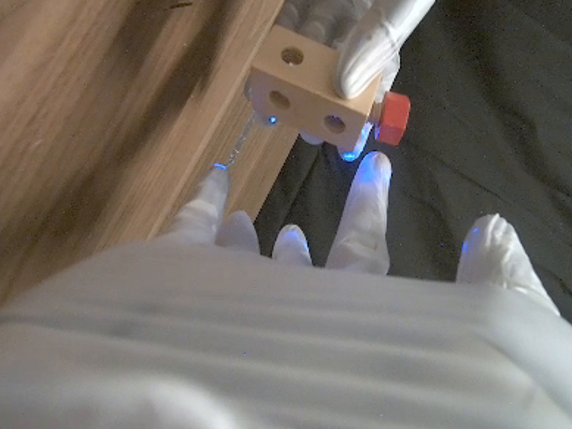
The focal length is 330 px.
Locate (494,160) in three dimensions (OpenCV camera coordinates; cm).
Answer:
(44.2, -10.5, 64.0)

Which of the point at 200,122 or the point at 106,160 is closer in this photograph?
the point at 106,160

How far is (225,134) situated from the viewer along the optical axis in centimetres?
35.9

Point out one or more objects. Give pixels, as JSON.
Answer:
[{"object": "block", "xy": [309, 91]}]

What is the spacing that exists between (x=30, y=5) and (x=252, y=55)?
21.2cm

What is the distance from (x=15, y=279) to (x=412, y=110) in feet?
2.189

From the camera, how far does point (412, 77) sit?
673 mm

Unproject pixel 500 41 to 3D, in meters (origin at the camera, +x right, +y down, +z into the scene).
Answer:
(0.474, -0.351, 0.665)

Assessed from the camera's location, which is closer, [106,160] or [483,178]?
[106,160]

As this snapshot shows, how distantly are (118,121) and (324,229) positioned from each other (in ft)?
1.520

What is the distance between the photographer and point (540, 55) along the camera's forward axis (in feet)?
2.148

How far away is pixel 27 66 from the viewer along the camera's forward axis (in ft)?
0.506

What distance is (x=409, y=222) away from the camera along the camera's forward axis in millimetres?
635

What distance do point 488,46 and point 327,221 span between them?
0.507m

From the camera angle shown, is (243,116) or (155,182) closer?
(155,182)

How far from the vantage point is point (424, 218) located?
634 millimetres

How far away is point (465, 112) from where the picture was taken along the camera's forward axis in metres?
0.656

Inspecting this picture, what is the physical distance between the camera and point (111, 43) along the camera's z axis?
0.609 ft
